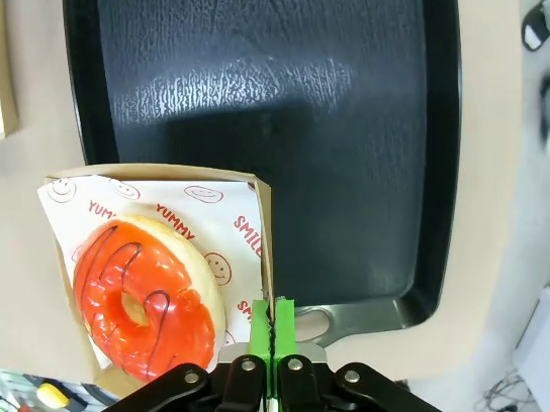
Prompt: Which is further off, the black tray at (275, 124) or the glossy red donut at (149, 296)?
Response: The black tray.

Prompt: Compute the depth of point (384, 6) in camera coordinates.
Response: About 0.240 metres.

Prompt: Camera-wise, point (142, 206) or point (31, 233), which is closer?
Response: Point (142, 206).

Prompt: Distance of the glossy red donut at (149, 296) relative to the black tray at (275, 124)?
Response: About 0.169 metres.

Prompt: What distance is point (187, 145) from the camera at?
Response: About 0.279 metres.

